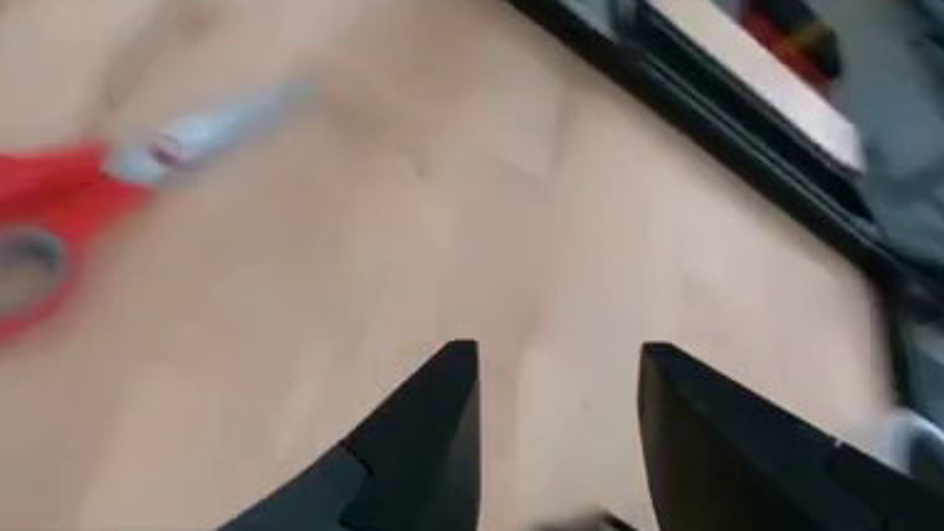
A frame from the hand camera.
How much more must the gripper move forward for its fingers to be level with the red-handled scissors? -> about 5.2 inches
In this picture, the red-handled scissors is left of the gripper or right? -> left
